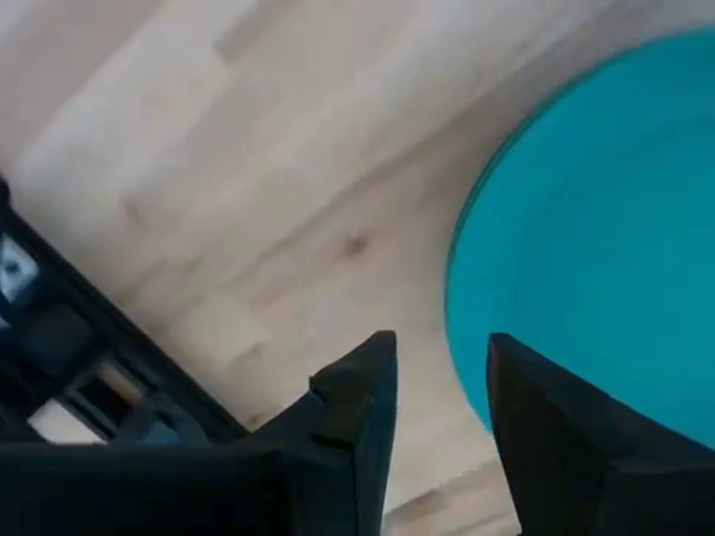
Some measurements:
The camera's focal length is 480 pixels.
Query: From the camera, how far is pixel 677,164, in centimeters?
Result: 24.7 centimeters
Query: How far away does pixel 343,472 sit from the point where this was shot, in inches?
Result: 2.2 inches
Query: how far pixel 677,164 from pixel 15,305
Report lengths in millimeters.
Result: 382 millimeters
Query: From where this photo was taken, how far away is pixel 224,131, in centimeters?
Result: 27.1 centimeters
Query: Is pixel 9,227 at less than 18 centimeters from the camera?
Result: No
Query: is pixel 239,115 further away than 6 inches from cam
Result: Yes
